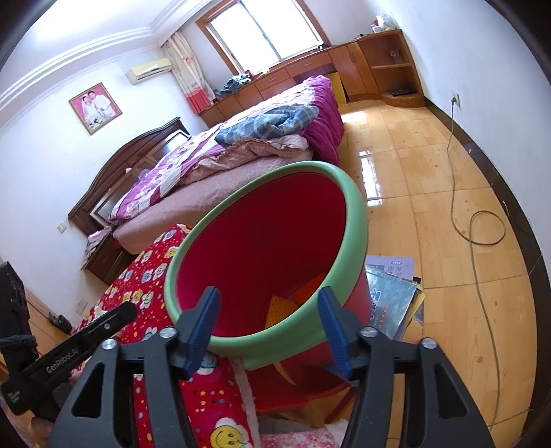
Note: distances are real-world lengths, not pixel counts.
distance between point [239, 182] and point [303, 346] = 0.643 meters
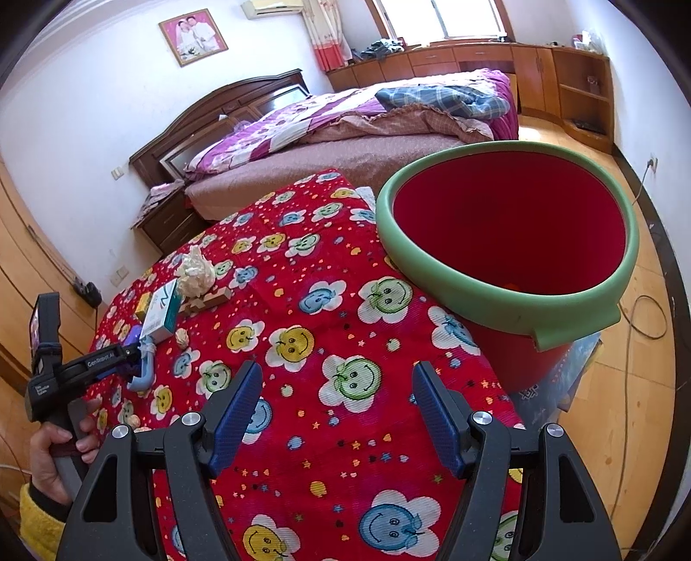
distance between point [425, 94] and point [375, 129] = 0.201 meters
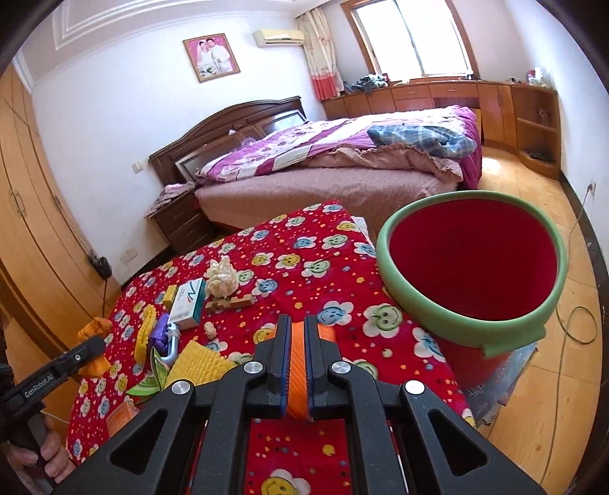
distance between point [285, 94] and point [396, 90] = 1.456 meters
